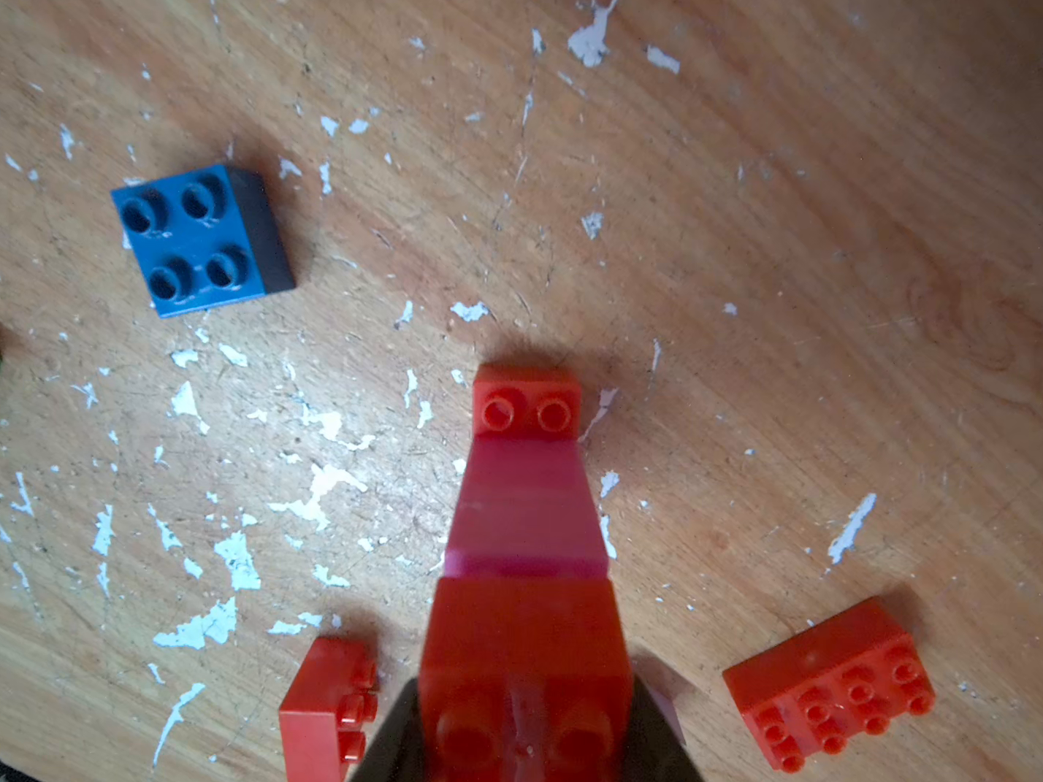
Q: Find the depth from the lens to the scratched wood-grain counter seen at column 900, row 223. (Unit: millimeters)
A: 148 millimeters
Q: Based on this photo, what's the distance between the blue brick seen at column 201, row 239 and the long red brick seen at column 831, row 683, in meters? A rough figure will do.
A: 0.24 meters
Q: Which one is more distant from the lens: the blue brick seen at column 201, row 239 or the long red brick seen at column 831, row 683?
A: The long red brick
